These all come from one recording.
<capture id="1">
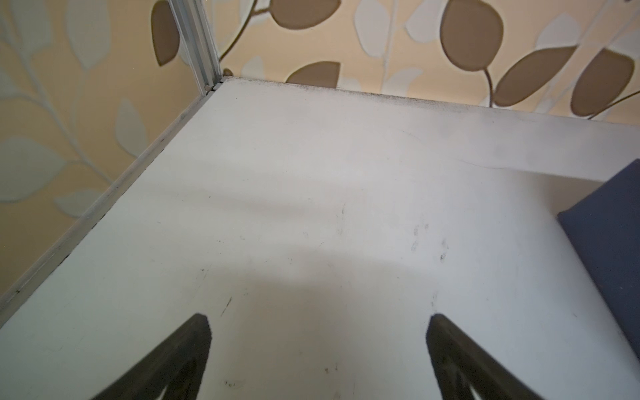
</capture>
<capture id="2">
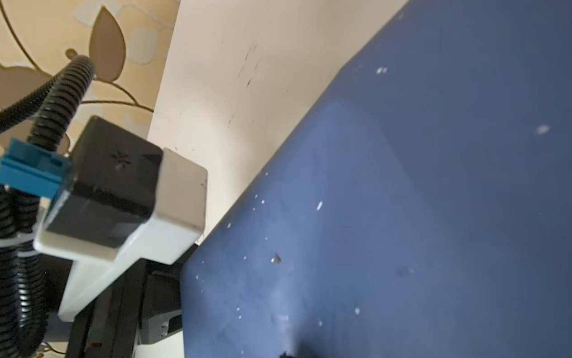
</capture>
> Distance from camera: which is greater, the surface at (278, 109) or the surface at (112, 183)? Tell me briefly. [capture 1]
The surface at (278, 109), by depth.
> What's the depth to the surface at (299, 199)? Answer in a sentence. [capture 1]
It's roughly 0.235 meters from the lens.
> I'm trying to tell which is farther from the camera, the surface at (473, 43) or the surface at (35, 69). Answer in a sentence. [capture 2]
The surface at (35, 69) is the farther one.
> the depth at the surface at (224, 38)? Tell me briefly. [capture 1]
Around 0.383 meters.
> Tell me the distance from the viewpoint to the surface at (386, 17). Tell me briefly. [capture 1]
Somewhere near 0.333 meters.
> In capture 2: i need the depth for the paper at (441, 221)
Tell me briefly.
Maybe 0.065 meters.
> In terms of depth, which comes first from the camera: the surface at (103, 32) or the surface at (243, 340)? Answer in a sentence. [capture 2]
The nearer one is the surface at (243, 340).
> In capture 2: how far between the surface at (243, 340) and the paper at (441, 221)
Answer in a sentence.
It comes to 0.096 meters.
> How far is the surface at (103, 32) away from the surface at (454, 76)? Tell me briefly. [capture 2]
Somewhere around 0.625 meters.
